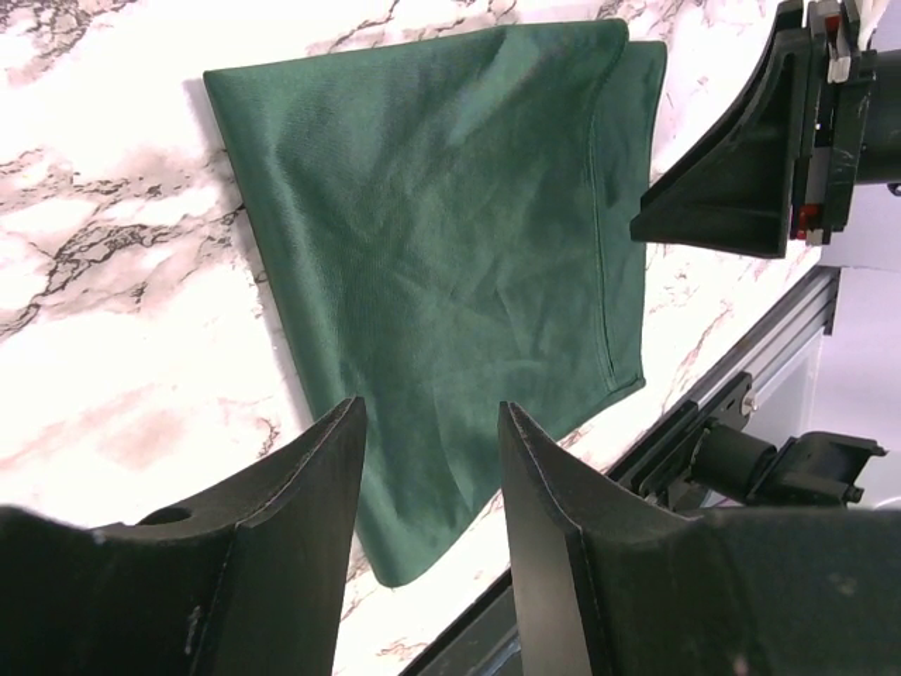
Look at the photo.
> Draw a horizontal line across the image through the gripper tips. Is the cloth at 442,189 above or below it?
The cloth at 442,189 appears above the gripper tips in the image.
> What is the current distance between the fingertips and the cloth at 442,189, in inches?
I estimate 5.8 inches.
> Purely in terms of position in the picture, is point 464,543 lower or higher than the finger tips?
Point 464,543 is lower in the picture.
